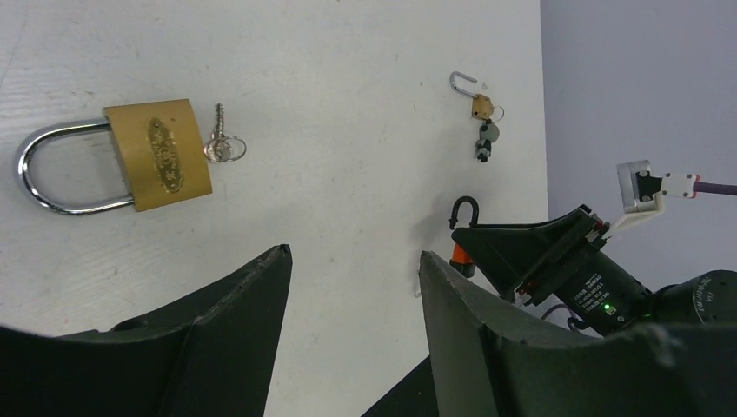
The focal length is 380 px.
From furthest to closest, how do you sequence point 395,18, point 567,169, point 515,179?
point 567,169 → point 515,179 → point 395,18

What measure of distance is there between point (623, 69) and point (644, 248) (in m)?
0.303

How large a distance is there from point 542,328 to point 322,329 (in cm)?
32.2

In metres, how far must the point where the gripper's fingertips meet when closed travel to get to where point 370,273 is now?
0.262

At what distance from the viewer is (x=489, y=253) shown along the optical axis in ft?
1.171

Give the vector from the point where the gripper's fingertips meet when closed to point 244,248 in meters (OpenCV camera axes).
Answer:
(-0.094, 0.012, 0.157)

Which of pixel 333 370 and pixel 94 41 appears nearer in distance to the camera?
pixel 94 41

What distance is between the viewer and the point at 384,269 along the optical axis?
42.0cm

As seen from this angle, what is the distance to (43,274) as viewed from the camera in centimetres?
22.3

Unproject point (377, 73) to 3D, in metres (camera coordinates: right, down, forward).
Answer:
(0.011, -0.141, 0.380)

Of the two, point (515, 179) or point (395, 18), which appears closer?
point (395, 18)

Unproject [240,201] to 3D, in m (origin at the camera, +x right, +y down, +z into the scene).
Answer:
(-0.101, -0.009, 0.300)

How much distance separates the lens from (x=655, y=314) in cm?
28.7

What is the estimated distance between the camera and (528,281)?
1.095 ft

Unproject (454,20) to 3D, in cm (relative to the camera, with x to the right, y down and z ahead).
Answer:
(10.5, -23.2, 44.9)

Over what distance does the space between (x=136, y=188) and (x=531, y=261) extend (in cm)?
31.5

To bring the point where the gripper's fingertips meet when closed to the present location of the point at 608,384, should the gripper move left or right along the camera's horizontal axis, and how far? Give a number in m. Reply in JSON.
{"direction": "right", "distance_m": 0.029}

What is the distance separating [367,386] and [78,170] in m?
0.344

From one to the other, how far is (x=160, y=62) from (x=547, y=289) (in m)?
0.348

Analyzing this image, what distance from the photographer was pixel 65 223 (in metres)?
0.227

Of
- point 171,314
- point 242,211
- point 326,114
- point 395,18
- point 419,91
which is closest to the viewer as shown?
point 171,314

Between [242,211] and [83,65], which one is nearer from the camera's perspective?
[83,65]

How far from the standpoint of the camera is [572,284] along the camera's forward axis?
321 mm

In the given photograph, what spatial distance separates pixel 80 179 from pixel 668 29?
0.713 m

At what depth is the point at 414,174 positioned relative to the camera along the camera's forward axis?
1.429 feet

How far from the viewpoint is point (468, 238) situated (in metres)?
0.368

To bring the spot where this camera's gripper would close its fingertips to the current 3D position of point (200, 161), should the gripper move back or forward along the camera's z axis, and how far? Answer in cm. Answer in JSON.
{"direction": "forward", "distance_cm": 11.0}
